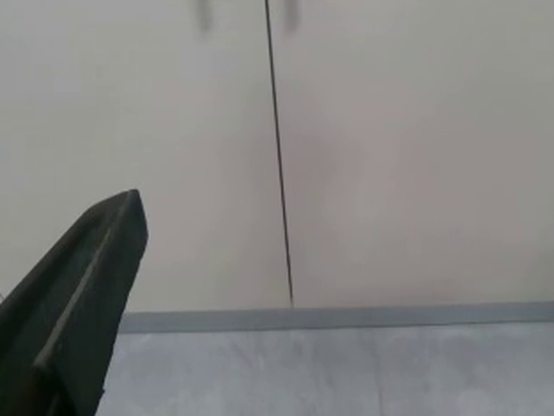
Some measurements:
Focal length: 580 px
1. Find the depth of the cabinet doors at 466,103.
24.2 in
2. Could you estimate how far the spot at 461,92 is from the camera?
23.8 in
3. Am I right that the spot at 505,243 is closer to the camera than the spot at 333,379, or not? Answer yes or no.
yes
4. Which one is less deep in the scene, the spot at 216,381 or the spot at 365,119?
the spot at 365,119
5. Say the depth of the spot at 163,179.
27.0 in
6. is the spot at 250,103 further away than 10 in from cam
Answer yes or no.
yes
